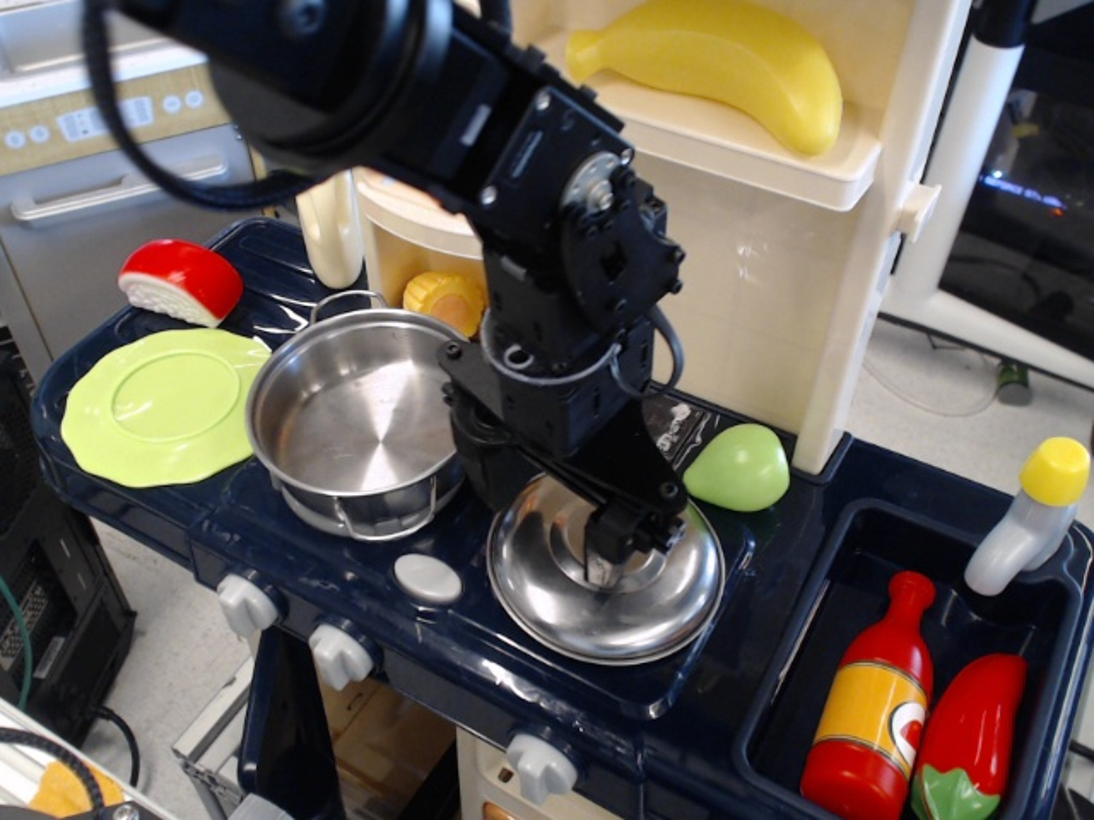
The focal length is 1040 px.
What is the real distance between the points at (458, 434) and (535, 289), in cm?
10.8
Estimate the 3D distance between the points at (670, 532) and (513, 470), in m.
0.085
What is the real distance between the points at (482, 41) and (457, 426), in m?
0.180
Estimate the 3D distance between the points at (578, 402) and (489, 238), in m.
0.060
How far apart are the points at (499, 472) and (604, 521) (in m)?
0.068
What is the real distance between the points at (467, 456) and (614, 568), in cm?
6.7
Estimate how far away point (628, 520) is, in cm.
33.1
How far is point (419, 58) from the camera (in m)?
0.168
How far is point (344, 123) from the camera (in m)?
0.172
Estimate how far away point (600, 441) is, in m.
0.332
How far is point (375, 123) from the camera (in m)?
0.171
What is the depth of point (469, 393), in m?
0.359
